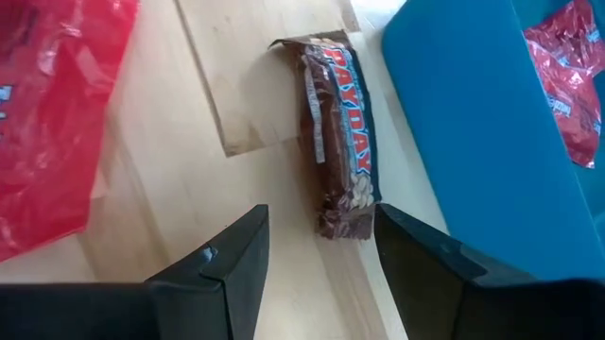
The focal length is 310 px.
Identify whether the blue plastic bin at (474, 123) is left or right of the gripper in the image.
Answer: Confirmed: right.
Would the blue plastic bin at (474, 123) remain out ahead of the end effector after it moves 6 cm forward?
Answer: nope
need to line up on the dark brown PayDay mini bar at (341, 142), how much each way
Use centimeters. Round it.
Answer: 1 cm to the right and 2 cm up, then it's aligned.
